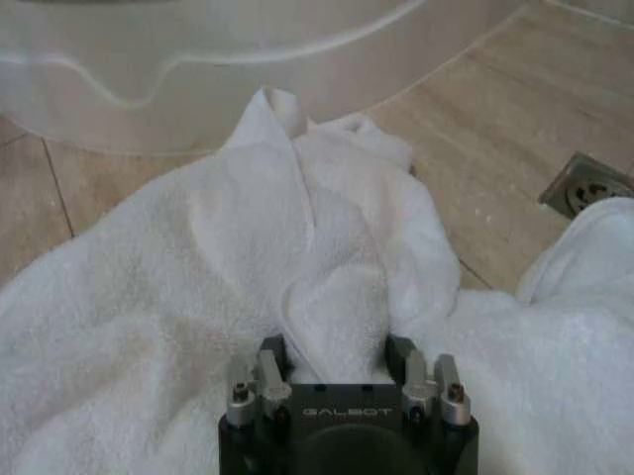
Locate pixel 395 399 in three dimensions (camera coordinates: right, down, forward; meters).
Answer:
(0.030, 0.049, 0.134)

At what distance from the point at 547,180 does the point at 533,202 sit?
0.038 m

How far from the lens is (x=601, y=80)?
0.487m

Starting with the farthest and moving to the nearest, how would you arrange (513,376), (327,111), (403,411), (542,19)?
(542,19)
(327,111)
(513,376)
(403,411)

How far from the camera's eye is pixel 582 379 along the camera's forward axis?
156mm

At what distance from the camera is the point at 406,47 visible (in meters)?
0.484

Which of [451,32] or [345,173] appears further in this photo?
[451,32]

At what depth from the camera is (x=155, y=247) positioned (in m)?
0.218

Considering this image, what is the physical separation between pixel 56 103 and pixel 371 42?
45.1 cm

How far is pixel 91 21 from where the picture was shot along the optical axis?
1.233 ft

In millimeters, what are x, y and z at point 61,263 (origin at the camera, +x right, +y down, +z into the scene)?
(-168, 11, 206)

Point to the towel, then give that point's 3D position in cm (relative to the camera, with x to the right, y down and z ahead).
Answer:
(296,227), at (-1.9, -0.8, 23.6)

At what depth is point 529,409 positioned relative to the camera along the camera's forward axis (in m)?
0.156

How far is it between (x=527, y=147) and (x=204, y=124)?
0.428m

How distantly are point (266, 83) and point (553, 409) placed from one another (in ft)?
1.254

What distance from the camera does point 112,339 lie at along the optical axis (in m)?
0.186

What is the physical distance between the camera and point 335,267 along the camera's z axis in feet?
0.704
